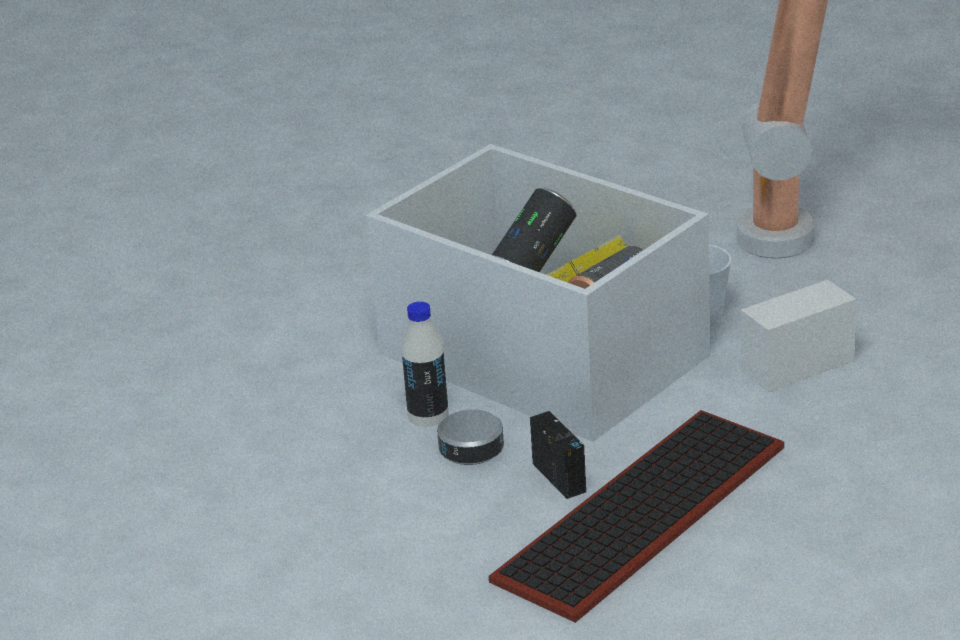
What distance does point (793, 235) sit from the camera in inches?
124.66

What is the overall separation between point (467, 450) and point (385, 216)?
1.208 feet

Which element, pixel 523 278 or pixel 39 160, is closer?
pixel 523 278

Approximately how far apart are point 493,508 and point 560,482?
3.54 inches

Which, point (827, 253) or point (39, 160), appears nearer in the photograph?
point (827, 253)

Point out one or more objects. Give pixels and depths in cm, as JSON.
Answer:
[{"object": "bottle", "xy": [424, 368], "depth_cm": 280.7}, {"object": "can", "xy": [537, 230], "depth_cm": 285.1}]

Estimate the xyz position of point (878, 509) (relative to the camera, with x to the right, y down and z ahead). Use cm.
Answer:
(48.6, 23.1, 263.2)

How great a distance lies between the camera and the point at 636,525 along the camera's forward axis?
8.552 ft

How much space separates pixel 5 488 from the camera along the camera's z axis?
9.158ft

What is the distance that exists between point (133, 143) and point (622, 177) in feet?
2.785

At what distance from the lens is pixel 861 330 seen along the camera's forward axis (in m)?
2.992

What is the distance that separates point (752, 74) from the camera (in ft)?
12.282

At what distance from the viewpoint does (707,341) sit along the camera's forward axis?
115.92 inches

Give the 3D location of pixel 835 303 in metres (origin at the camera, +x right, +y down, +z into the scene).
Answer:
(0.473, -0.022, 2.868)

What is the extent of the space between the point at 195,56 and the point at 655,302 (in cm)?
145.2

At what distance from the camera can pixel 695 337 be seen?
9.570 feet

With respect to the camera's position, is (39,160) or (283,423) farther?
(39,160)

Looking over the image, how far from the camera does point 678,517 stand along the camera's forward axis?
2.616 metres
